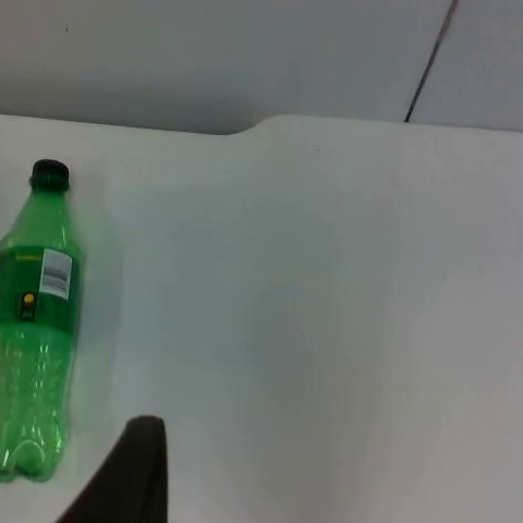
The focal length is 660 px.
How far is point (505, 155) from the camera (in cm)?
54.6
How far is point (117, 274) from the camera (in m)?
0.520
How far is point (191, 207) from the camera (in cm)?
54.0
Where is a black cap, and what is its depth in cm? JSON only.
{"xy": [49, 173], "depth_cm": 51.4}
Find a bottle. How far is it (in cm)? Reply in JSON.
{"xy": [17, 429], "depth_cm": 42.5}
